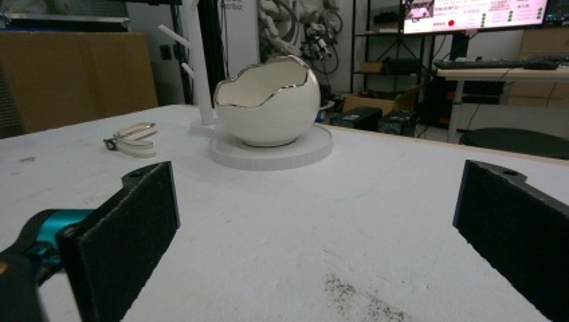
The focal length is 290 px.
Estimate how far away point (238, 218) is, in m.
0.24
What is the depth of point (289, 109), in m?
0.32
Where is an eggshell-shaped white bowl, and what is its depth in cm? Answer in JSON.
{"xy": [267, 101], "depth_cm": 30.9}
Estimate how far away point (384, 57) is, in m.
3.04
